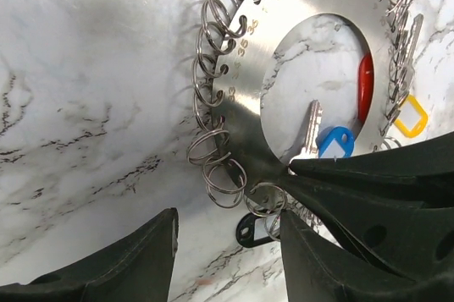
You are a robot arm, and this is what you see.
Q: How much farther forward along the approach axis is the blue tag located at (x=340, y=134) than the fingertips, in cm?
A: Around 6.9 cm
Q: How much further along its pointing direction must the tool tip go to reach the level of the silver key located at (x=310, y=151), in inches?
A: Around 2.2 in
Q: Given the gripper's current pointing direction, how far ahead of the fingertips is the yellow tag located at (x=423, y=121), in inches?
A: Around 4.8 in
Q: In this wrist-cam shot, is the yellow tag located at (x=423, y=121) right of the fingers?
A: Yes
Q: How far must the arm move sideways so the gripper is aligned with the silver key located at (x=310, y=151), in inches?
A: Right by 1.8 in
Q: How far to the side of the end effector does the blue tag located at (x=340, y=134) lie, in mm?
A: Right by 67 mm
